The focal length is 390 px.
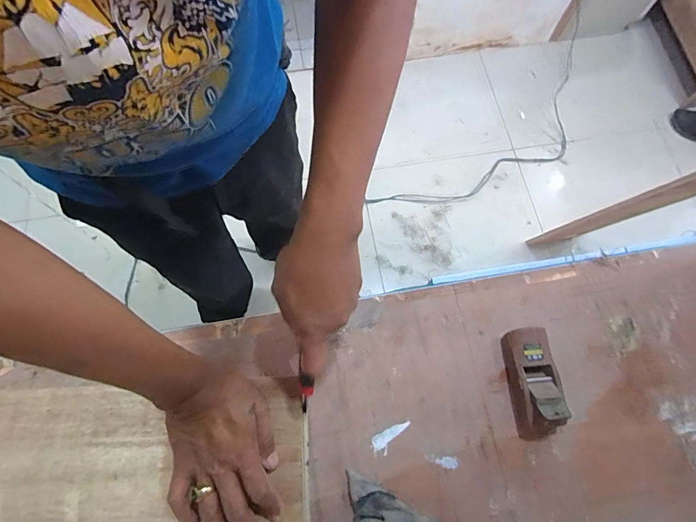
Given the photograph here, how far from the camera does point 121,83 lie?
8.43 inches

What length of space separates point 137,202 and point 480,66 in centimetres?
167.3

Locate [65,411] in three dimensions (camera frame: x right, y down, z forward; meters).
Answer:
(-0.313, 0.167, 0.432)

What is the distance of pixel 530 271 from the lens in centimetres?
50.4

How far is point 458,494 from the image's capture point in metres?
0.424

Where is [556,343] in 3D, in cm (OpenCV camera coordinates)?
(25.6, 10.1, 47.7)

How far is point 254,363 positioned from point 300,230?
0.712 ft

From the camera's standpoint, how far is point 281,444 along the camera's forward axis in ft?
1.377

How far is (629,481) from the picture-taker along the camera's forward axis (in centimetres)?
42.5

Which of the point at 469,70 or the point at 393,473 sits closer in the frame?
the point at 393,473

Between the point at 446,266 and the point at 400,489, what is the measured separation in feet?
3.326

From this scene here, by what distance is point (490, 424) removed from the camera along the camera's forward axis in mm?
444

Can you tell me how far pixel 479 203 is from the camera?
4.774 feet

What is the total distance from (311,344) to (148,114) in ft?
0.731

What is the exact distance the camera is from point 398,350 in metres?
0.469

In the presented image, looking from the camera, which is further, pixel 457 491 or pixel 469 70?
pixel 469 70

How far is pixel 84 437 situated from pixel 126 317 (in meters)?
0.194

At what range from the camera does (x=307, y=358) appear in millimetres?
359

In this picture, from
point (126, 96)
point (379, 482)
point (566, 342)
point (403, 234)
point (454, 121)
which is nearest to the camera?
point (126, 96)

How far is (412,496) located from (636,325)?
0.342 meters

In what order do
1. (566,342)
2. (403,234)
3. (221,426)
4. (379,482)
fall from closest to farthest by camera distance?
1. (221,426)
2. (379,482)
3. (566,342)
4. (403,234)

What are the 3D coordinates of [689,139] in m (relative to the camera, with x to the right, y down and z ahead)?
(1.345, -0.476, 1.534)

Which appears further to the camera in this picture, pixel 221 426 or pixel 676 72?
pixel 676 72
